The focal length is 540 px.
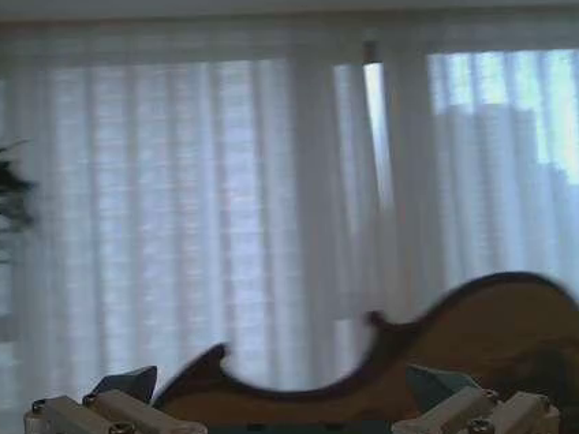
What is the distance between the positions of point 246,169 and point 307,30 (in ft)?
2.439

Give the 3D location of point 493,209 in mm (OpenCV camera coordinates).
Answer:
(985, -33, 2675)

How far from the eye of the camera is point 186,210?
2456 millimetres

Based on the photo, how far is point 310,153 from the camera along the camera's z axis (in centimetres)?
257.4

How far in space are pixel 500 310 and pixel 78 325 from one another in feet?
5.720

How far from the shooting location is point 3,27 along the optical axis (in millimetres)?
2433

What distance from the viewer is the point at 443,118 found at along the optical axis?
2707 mm

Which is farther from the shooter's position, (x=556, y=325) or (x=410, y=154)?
(x=410, y=154)

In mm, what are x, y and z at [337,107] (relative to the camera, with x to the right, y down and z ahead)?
(227, -521, 2624)

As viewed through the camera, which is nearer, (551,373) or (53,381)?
(551,373)

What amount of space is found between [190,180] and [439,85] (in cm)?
130.2

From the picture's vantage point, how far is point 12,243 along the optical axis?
7.438 feet

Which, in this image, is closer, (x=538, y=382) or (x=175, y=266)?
(x=538, y=382)

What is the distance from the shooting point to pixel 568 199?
271.8 cm

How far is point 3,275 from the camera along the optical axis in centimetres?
232.0

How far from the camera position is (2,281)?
2321mm

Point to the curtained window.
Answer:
(227, 205)

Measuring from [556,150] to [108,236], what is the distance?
86.61 inches
